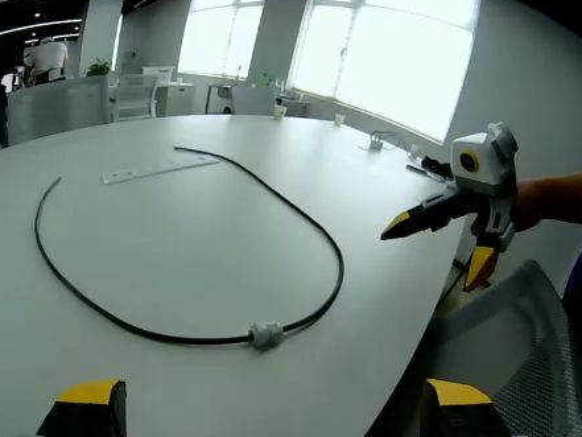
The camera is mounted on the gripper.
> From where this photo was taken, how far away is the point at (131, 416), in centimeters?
15.1 centimeters
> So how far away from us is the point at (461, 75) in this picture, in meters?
1.865 meters
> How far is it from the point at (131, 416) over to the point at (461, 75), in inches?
108.3 inches
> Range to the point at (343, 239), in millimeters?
481 millimeters
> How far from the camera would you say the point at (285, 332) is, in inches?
10.7 inches
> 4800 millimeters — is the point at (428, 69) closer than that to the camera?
yep
